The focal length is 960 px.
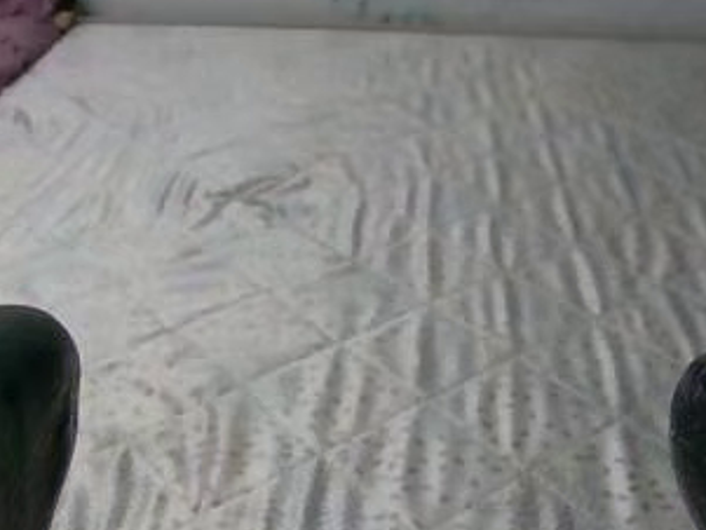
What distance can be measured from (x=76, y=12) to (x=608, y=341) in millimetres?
1031

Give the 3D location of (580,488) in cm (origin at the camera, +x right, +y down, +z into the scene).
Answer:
(14.8, 14.6, 62.1)

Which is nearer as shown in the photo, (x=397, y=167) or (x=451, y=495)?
(x=451, y=495)

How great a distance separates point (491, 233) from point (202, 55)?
59.7cm

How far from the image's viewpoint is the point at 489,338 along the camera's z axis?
0.764 m

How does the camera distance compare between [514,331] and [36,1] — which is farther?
[36,1]

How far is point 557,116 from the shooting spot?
1151 mm

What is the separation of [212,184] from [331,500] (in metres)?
0.468

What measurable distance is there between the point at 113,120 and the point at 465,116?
0.416 meters

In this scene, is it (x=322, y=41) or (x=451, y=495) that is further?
(x=322, y=41)

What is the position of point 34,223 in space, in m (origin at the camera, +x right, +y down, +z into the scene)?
(-0.312, -0.040, 0.925)

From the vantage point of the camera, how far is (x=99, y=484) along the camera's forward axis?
620mm

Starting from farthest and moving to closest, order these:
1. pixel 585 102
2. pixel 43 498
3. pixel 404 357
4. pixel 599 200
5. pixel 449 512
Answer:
pixel 585 102 → pixel 599 200 → pixel 404 357 → pixel 449 512 → pixel 43 498

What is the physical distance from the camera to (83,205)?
95.8 centimetres

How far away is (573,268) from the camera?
2.803ft

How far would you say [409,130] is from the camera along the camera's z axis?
1.109 m

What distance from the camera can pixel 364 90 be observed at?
121.7 cm

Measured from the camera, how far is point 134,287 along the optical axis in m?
0.824

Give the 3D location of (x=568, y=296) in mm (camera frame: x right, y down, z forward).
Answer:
(182, 28, 817)

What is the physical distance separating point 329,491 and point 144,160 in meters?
0.542

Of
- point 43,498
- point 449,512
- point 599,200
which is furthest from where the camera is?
point 599,200

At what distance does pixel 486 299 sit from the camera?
0.811m

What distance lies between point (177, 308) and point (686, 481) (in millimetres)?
720
